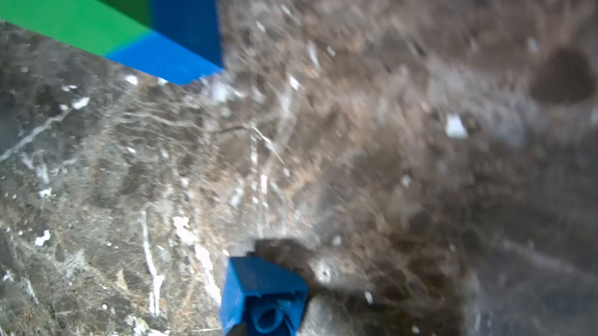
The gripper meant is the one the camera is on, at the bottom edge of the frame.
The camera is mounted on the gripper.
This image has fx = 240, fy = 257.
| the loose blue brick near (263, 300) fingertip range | 2 centimetres |
